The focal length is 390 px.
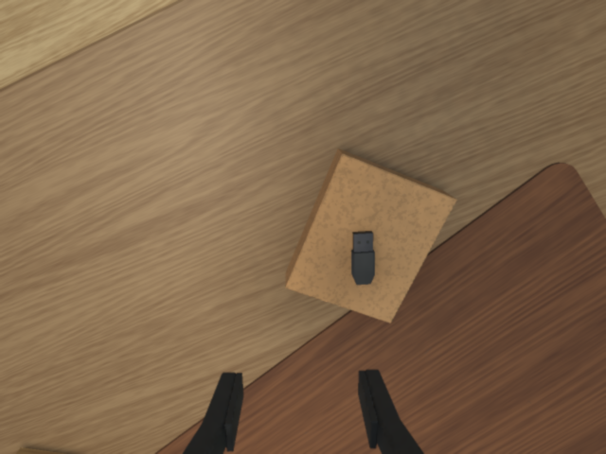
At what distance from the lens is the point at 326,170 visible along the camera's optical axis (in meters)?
0.254

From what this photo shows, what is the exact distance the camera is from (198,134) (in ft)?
0.799

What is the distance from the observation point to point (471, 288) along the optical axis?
0.928ft

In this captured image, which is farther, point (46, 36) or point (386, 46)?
point (46, 36)

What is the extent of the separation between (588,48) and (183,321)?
31.9 centimetres

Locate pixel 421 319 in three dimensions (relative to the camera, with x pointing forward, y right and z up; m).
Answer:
(0.290, 0.088, -0.069)

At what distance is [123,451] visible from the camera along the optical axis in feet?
1.071

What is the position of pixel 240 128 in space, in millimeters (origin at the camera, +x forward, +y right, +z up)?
(243, -39, 62)

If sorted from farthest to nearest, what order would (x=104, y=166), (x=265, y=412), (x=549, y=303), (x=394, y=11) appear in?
(x=265, y=412) → (x=549, y=303) → (x=104, y=166) → (x=394, y=11)

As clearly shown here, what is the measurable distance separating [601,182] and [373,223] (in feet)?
0.533

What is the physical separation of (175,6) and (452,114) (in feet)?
0.577

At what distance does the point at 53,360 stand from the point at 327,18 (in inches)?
12.14

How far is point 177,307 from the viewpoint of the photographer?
283mm

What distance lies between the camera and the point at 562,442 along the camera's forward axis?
0.336 meters

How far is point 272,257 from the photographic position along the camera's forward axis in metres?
0.273

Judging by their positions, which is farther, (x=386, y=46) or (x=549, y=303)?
(x=549, y=303)

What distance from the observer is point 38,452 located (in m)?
0.317
